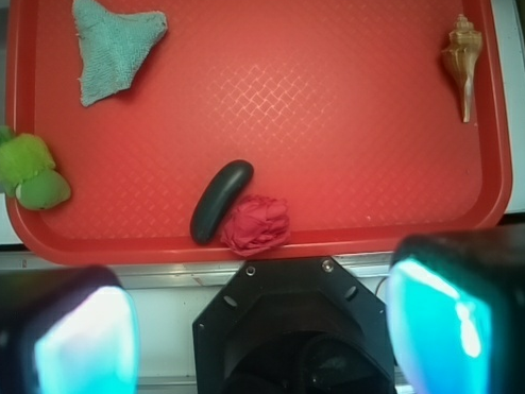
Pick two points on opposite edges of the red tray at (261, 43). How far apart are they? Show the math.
True size ≈ 42.2 cm
Edges: (6, 87), (499, 74)
Size in the image = √((499 − 6)² + (87 − 74)²) = 493 px
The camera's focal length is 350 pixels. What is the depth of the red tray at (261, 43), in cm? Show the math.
Distance from the camera = focal length × true size / size in the image = 350 × 42.2 / 493 = 30.0 cm
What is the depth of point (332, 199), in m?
0.298
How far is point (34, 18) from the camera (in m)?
0.306
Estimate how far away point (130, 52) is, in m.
0.287
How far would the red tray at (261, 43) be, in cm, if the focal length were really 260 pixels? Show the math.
Distance from the camera = focal length × true size / size in the image = 260 × 42.2 / 493 = 22.3 cm
